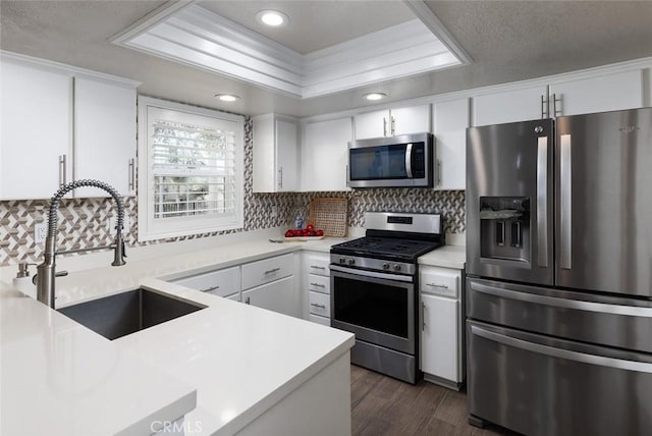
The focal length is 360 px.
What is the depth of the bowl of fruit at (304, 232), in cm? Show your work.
Edge pixels: (284, 234), (323, 231)
Actual span ≈ 38.0 cm
Span in pixels = sqrt((323 - 284)^2 + (234 - 231)^2) = 39 px
Distance = focal length * actual span / span in pixels = 360 * 38.0 / 39 = 350.8 cm
